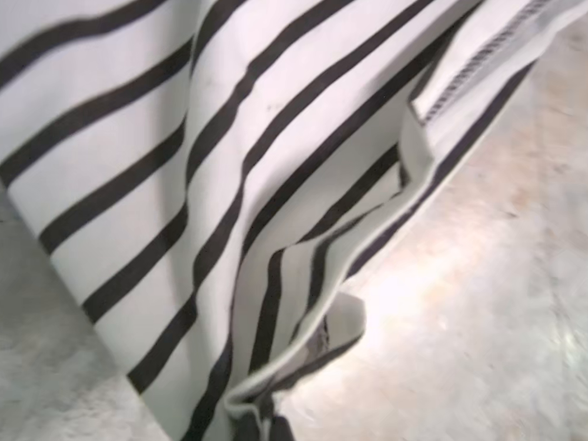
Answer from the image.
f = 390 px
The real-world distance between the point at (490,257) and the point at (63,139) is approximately 0.155 meters.
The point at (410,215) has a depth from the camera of 0.142 meters.
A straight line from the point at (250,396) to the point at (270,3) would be 0.103 meters long.
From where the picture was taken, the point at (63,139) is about 0.107 meters away.
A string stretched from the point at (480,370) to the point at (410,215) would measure 0.071 meters.
